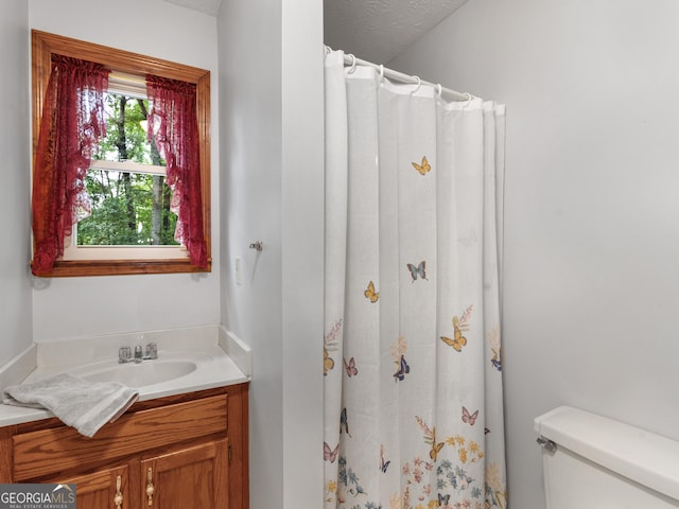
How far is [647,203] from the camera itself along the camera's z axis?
1017mm

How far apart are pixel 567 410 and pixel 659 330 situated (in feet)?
1.29

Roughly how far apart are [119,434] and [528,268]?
1.58 m

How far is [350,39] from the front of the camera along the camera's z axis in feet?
6.07

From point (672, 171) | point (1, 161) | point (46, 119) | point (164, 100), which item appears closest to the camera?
point (672, 171)

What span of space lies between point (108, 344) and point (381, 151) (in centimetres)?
152

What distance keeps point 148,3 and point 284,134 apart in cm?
137

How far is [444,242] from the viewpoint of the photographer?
1.37 metres

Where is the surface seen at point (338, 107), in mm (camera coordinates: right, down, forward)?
(-2, -474, 1102)

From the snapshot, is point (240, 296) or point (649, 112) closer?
point (649, 112)

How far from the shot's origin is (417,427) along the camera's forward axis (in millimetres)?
1264

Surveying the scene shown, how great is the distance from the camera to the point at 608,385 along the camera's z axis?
111 centimetres

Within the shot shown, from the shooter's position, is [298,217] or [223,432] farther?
[223,432]

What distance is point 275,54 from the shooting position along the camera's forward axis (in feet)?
3.41

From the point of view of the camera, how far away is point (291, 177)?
101 centimetres

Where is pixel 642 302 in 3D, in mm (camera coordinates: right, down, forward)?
(917, 146, 1033)

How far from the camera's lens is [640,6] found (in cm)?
102

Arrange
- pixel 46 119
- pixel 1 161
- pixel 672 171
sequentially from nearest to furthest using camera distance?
pixel 672 171, pixel 1 161, pixel 46 119

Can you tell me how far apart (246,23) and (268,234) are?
2.85 ft

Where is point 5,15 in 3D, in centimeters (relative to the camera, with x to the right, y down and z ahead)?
(-121, -86, 123)

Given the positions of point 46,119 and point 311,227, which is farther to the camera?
point 46,119

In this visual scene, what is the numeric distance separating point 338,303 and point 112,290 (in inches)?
47.8

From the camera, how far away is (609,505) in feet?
3.11
